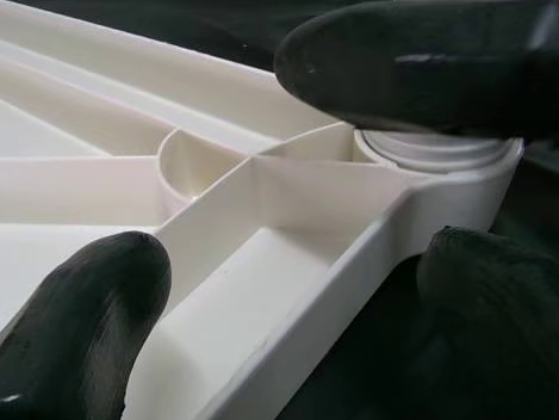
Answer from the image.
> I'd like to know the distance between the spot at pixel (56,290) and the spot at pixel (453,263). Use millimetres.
61
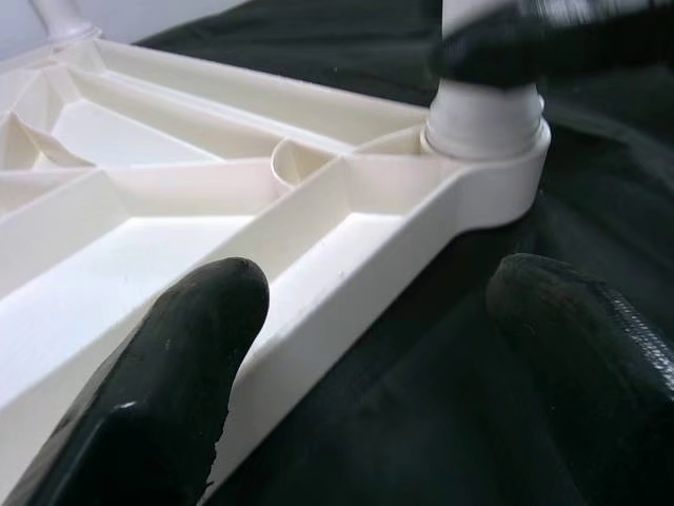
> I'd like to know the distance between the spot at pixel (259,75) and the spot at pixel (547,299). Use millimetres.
127
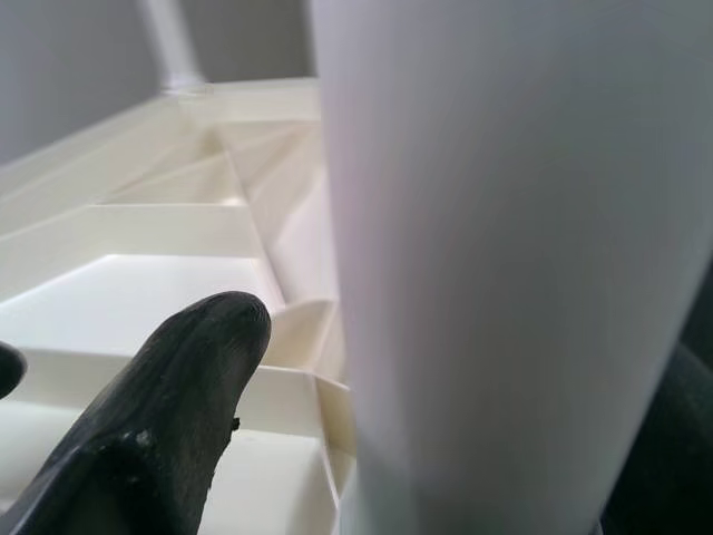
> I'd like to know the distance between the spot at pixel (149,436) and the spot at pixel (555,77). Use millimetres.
63
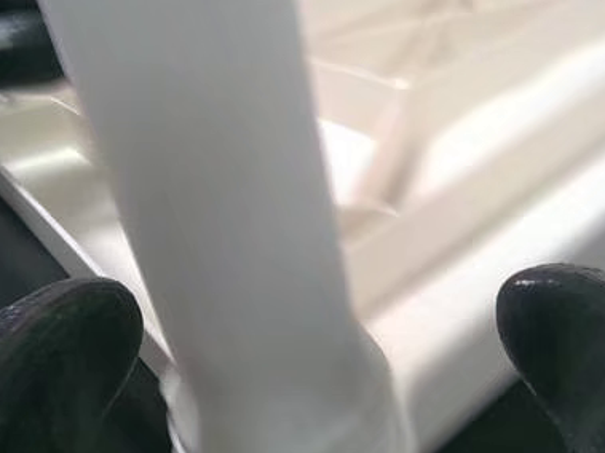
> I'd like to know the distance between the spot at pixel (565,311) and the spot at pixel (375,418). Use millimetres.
48
